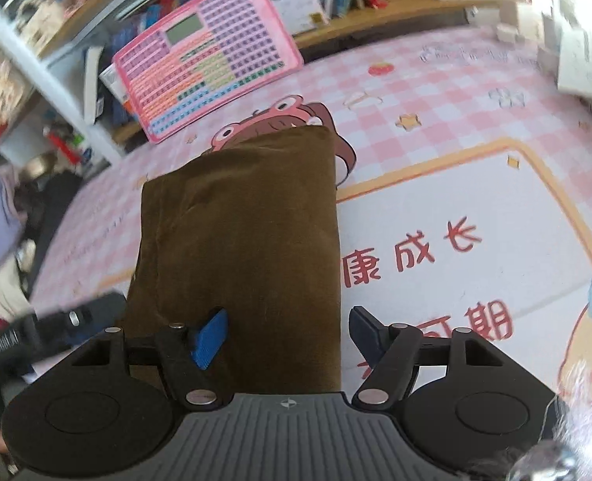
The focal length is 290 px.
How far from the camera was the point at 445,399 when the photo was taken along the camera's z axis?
5.2cm

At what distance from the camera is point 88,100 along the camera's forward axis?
419 mm

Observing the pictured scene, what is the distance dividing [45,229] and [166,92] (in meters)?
0.43

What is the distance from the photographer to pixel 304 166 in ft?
0.51

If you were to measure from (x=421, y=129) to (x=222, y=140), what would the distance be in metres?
0.26

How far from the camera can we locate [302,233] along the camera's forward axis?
0.13 meters

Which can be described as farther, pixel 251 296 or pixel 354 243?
pixel 354 243

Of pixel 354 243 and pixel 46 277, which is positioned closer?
pixel 354 243

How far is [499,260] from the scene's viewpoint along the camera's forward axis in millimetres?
154

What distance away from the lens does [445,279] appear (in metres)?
0.16

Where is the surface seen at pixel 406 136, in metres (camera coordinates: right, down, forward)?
(0.102, -0.096, 0.244)

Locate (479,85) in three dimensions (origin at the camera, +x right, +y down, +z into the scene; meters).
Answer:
(0.206, -0.173, 0.246)

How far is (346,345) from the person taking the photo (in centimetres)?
16.5

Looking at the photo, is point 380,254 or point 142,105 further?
point 142,105

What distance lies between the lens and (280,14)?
39.0 cm

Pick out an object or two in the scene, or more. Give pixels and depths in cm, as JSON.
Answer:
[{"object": "garment", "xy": [242, 236], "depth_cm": 13.5}, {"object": "mat", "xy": [472, 99], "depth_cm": 23.7}]

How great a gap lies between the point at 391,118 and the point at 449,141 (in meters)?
0.07

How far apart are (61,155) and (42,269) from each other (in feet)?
1.21
